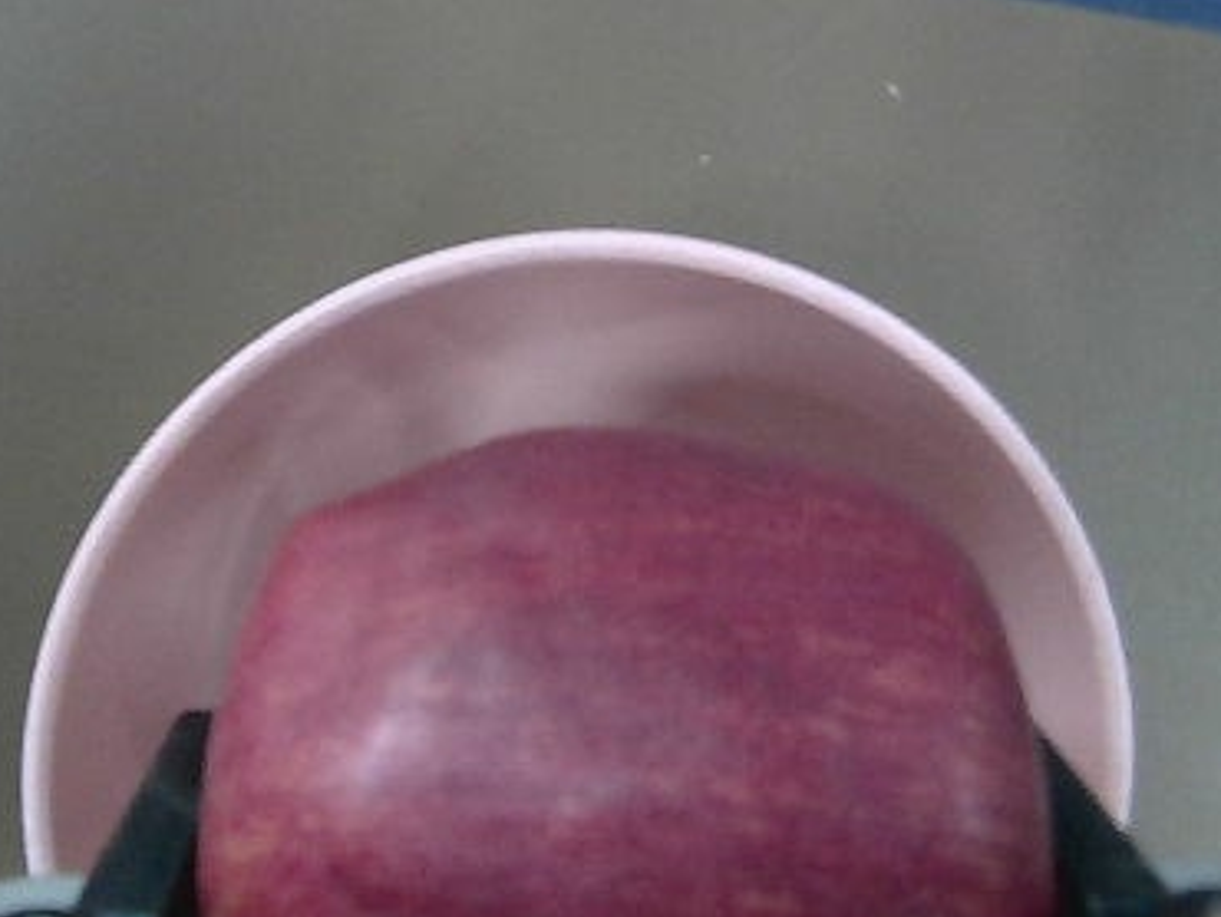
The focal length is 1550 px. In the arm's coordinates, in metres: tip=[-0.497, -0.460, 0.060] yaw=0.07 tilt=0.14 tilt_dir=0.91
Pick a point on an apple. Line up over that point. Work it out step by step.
Apple: pixel (625, 865)
Spot straight below the gripper: (590, 787)
Error right in the image ~ -0.004 m
Error up in the image ~ 0.012 m, ignoring height (the point only appears below the landing spot because of the viewpoint)
Image right, in the arm's axes = (cos(yaw), sin(yaw)) = (cos(0.07), sin(0.07)) = (0.998, 0.070)
Image up, in the arm's axes = (-sin(yaw), cos(yaw)) = (-0.070, 0.998)
Move = error right * image right + error up * image up = -0.004 * (0.998, 0.070) + 0.012 * (-0.070, 0.998) = (-0.005, 0.012) m
Goal = tip + move = (-0.497, -0.460) + (-0.005, 0.012) = (-0.502, -0.448) m
Distance to move = sqrt((-0.005)**2 + 0.012**2) = 0.013 m
Lined up to begin with (within 0.02 m)? 0.013 < 0.02, so yes
